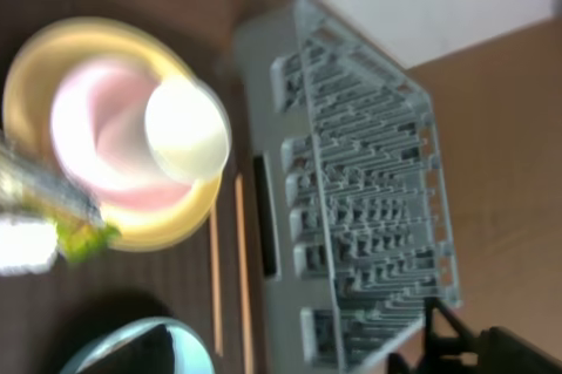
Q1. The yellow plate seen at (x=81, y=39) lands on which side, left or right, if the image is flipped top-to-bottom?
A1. Left.

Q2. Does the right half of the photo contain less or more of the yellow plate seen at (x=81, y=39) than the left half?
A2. Less.

